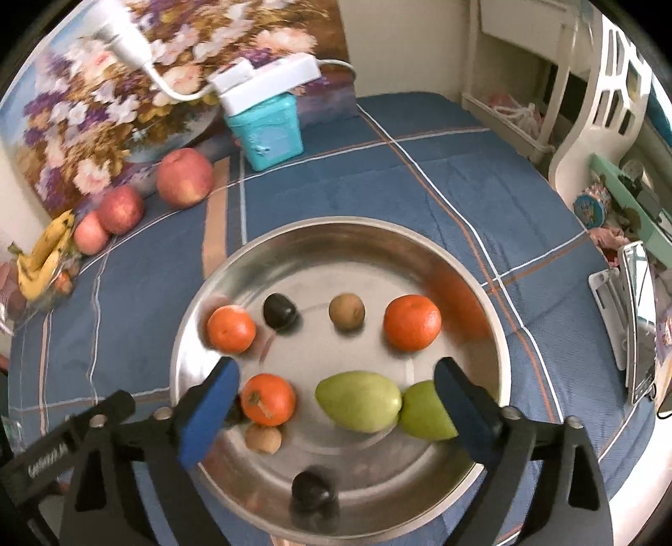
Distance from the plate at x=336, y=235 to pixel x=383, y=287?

5.5 cm.

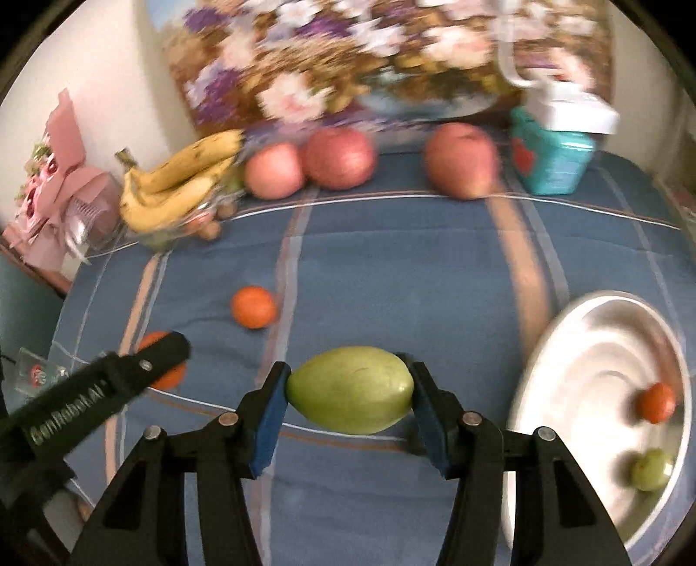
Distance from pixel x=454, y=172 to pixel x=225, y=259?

25.4 cm.

